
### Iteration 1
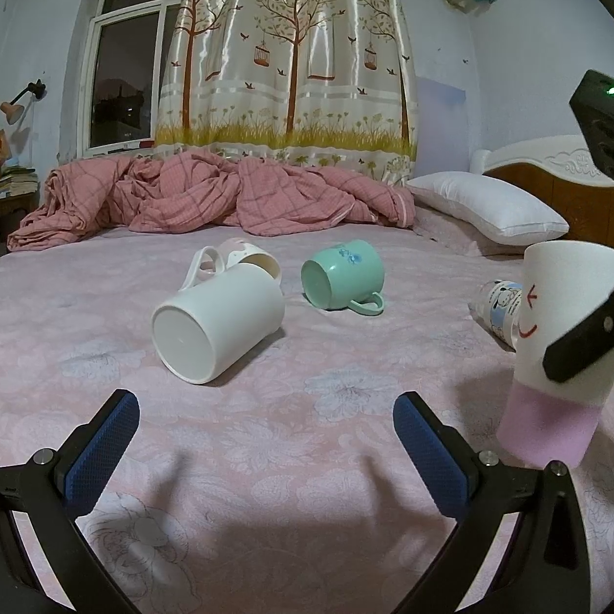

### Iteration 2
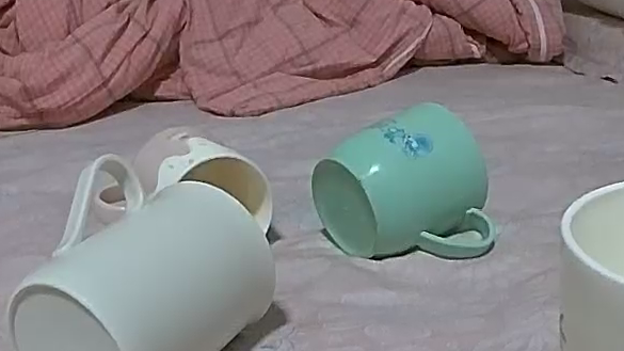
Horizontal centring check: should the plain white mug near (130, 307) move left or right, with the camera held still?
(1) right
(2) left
(1) right
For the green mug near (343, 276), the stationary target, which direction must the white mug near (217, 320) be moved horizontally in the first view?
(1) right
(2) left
(1) right
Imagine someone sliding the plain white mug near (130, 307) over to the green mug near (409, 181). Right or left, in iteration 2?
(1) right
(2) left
(1) right
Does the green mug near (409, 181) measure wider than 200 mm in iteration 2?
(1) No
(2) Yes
(1) No
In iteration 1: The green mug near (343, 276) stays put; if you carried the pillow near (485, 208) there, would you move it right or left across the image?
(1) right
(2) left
(2) left
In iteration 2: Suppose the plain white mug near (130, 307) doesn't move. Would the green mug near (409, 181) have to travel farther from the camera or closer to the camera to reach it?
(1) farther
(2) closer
(2) closer
